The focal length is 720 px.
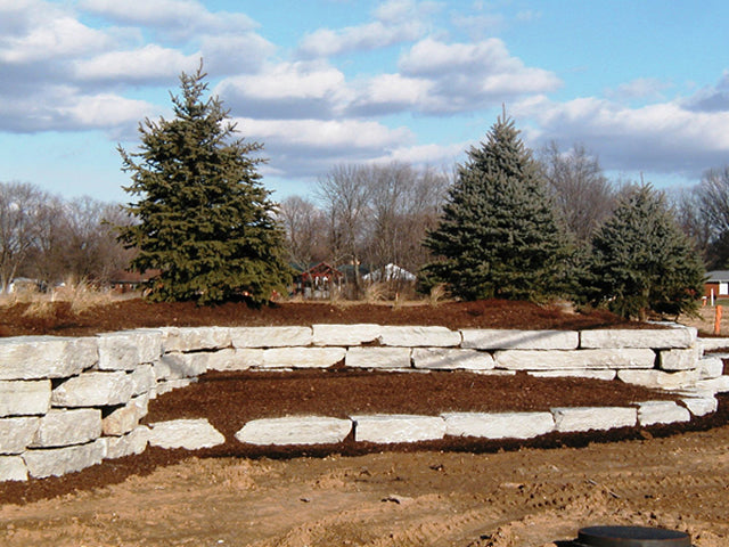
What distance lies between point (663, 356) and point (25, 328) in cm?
793

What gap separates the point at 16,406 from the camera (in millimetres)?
5359

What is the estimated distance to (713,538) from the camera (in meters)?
4.32

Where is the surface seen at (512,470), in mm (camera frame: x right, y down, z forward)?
(1262, 1681, 6141)

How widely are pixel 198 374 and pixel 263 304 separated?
6.97ft

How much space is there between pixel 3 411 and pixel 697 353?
8.89 meters

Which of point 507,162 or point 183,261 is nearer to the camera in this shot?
point 183,261

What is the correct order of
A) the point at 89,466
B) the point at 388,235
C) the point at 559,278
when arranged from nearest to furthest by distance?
the point at 89,466, the point at 559,278, the point at 388,235

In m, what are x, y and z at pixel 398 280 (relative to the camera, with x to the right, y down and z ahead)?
(1.12, 0.25, 23.88)

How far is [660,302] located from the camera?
14500 mm

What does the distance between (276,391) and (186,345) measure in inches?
46.7

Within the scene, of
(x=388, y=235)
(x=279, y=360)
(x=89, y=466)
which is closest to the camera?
(x=89, y=466)

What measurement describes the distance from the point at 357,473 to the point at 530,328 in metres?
4.61

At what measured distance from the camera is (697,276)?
15.2 metres

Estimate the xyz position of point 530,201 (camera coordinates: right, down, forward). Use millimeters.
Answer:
(2951, -1288, 12781)

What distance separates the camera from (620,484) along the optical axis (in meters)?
5.66

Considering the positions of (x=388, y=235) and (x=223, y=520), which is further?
(x=388, y=235)

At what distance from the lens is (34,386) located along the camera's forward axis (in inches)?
214

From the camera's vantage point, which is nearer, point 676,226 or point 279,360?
point 279,360

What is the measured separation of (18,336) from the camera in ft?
19.8

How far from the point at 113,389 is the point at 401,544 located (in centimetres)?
284

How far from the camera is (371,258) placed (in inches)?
1674

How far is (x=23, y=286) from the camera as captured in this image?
8.78m
